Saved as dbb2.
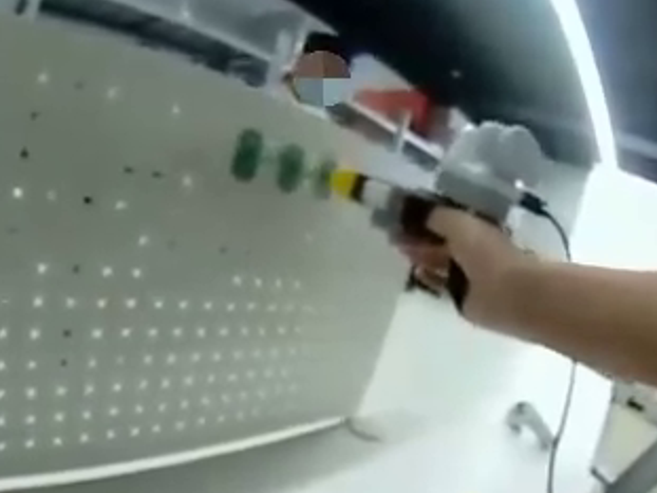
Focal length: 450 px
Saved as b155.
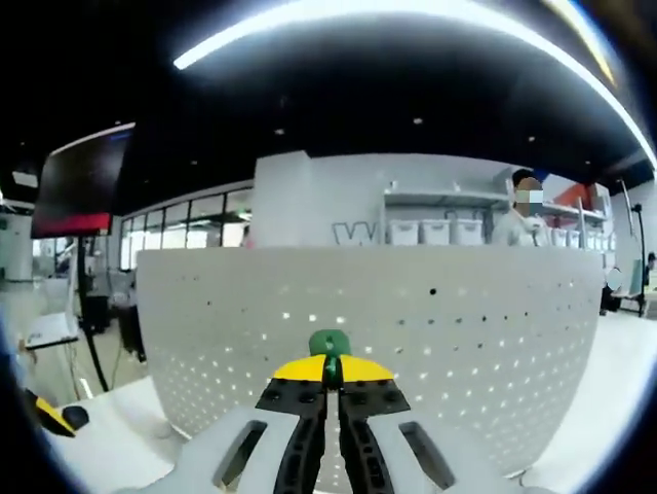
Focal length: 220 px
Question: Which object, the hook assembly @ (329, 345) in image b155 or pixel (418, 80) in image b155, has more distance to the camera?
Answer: pixel (418, 80) in image b155

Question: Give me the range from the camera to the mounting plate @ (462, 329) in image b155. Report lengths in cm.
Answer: about 15.4 cm

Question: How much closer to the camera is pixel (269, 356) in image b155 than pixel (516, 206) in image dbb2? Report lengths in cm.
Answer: 13.2 cm

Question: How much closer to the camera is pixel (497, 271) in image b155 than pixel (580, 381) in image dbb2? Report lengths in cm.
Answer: 123.5 cm

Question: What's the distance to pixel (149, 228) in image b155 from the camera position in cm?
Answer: about 390.9 cm

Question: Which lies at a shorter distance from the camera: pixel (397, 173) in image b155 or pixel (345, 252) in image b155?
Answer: pixel (345, 252) in image b155

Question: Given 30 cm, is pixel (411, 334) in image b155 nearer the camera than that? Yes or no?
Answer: yes

